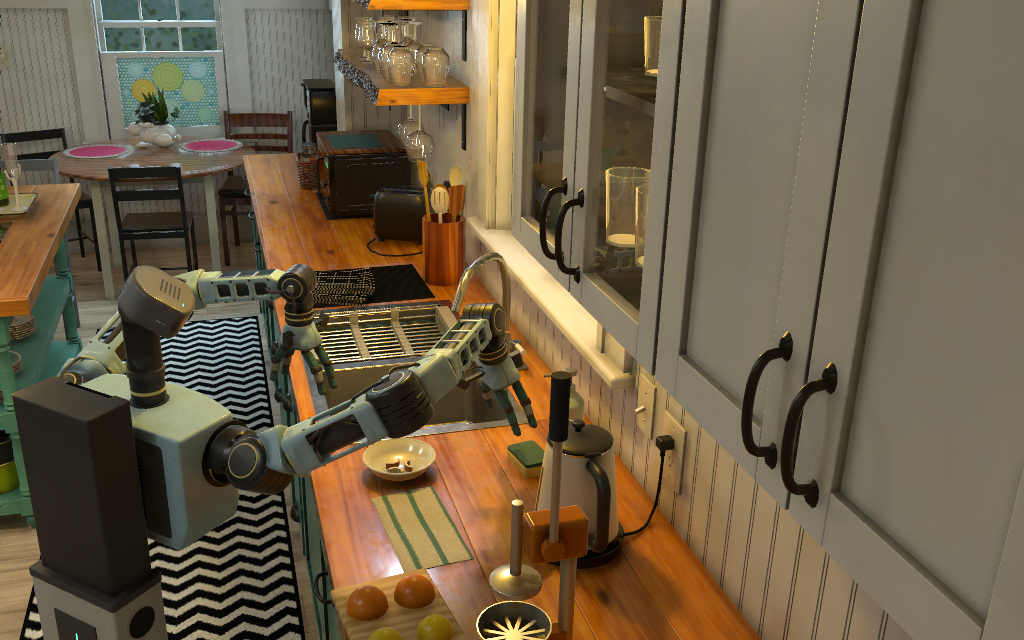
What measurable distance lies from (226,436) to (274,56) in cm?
493.0

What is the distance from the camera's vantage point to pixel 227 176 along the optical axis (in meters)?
6.337

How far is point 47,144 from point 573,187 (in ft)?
18.290

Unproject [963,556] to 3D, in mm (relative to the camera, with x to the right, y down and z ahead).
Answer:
(300, 157, 652)

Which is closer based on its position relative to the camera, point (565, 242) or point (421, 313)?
point (565, 242)

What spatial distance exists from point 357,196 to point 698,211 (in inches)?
115.53

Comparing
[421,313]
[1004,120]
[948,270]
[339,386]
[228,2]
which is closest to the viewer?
[1004,120]

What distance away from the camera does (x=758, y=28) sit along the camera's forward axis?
840 mm

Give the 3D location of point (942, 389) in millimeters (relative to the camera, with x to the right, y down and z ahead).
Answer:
(288, 47, 657)

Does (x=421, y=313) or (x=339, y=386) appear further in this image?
(x=421, y=313)

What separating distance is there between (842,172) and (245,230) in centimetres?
611.2

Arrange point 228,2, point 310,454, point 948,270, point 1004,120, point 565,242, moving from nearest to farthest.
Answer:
point 1004,120, point 948,270, point 565,242, point 310,454, point 228,2

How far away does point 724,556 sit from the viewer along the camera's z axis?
5.535 ft

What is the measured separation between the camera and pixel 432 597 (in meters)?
1.630

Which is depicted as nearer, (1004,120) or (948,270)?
(1004,120)

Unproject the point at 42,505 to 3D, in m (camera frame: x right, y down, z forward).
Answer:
(-0.801, 0.316, 1.676)

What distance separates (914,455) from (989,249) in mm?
163

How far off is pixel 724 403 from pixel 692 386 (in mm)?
67

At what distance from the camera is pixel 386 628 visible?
152.4cm

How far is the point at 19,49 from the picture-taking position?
574.0cm

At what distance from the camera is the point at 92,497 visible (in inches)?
62.80

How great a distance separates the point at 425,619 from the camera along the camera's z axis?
155.1cm

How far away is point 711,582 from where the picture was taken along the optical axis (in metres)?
1.719
